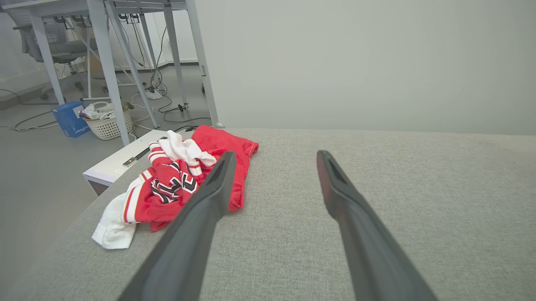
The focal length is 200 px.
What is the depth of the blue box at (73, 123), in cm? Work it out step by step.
Physical size ≈ 20.9 cm
Opposite edges: (66, 103), (78, 136)
Size in pixels = √((78 - 66)² + (136 - 103)²) = 35 px
Depth = focal length × physical size / size in pixels = 200 × 20.9 / 35 = 119.4 cm
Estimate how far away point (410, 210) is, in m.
0.252
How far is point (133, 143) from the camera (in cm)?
83.0
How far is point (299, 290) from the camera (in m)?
0.192
